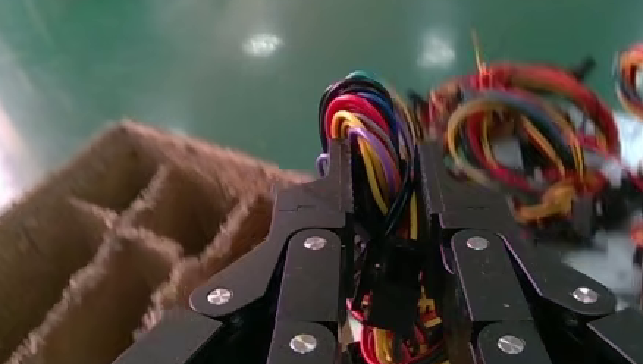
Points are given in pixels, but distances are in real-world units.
Any idea how far point (x=102, y=118) is from point (x=441, y=13)?
Roughly 1.45 m in a straight line.
Any idea how far point (x=590, y=40) is from point (x=102, y=116)?
Roughly 1.90 m in a straight line.
Any idea how far point (x=34, y=323) is from point (x=53, y=79)?
Roughly 2.52 m in a straight line.
